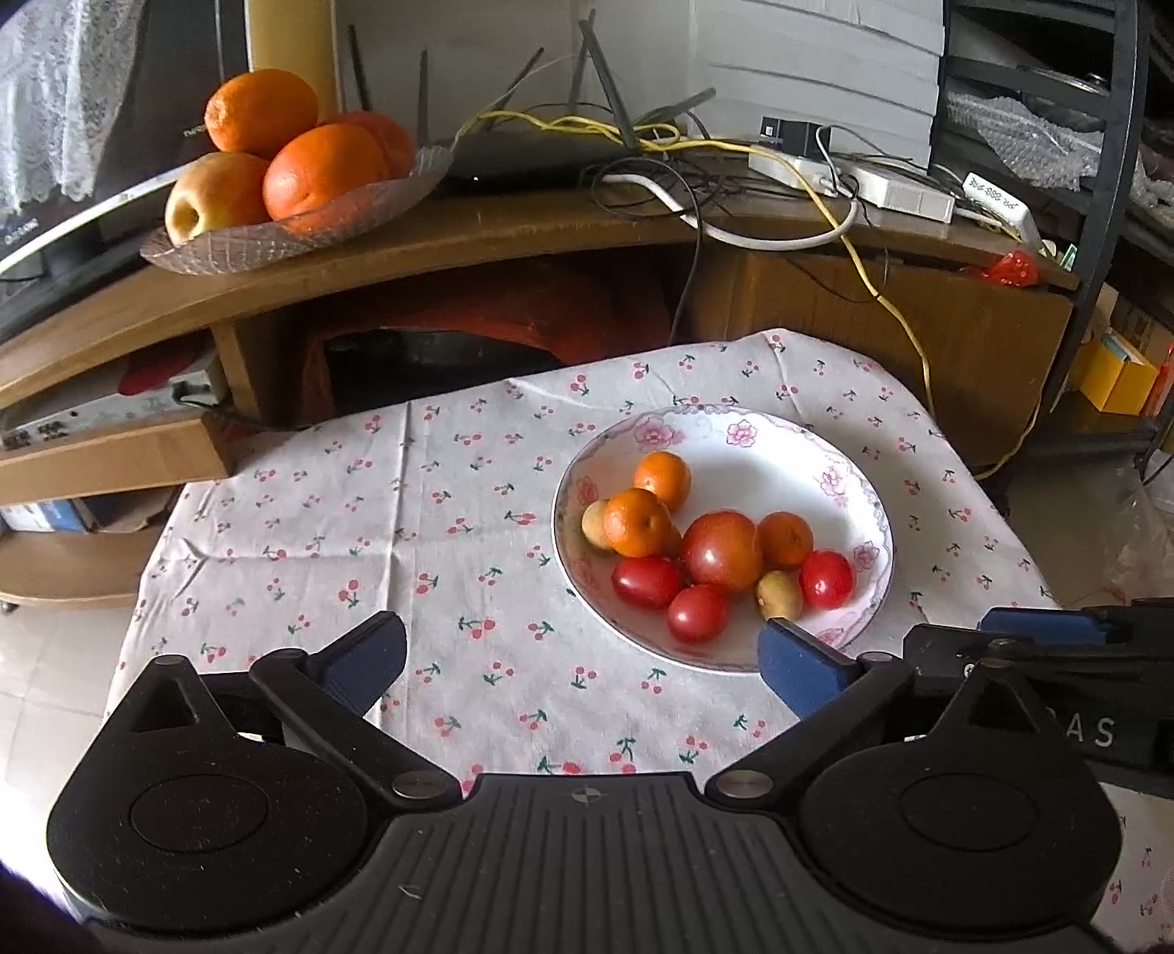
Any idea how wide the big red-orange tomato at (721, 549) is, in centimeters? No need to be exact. About 4 centimeters
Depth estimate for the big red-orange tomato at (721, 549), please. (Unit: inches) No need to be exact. About 10 inches
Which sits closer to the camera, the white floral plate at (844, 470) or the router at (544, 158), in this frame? The white floral plate
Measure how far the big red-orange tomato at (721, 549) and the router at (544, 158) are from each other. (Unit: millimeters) About 364 millimeters
